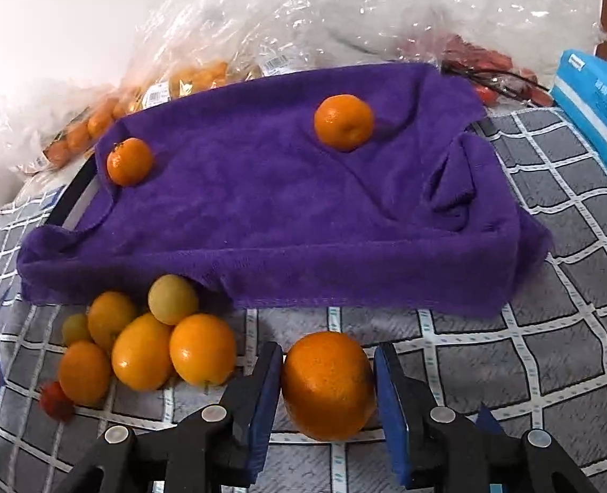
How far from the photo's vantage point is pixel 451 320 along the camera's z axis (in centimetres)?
13.4

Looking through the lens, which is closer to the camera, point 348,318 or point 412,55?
point 348,318

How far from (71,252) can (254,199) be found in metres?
0.166

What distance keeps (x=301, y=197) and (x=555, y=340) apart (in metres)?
0.163

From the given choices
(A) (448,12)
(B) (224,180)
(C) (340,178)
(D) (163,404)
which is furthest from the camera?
(A) (448,12)

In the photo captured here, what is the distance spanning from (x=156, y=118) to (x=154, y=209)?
5.10 inches

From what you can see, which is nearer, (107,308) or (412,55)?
(107,308)

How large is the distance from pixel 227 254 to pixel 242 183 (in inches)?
3.51

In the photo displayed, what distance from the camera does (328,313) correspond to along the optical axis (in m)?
0.153

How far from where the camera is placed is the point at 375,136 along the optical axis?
0.225m

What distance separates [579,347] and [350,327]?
111 millimetres

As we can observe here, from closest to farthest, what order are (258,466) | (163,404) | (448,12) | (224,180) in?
1. (258,466)
2. (163,404)
3. (224,180)
4. (448,12)

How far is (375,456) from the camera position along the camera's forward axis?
4.23 inches

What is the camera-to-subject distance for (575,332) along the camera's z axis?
0.109m

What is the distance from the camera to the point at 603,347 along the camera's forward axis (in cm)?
9.6

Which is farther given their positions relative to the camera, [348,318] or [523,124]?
[523,124]

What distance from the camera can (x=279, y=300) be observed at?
0.506 feet

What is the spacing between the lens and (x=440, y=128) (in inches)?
7.68

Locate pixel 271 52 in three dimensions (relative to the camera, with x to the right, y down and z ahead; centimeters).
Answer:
(-3.5, -19.5, 28.8)

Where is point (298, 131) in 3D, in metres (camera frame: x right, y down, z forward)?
(-0.004, -0.090, 0.247)

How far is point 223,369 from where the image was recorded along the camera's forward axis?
0.437 ft

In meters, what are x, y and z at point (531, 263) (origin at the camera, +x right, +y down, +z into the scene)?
(0.111, 0.007, 0.133)

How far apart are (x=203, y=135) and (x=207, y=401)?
230mm
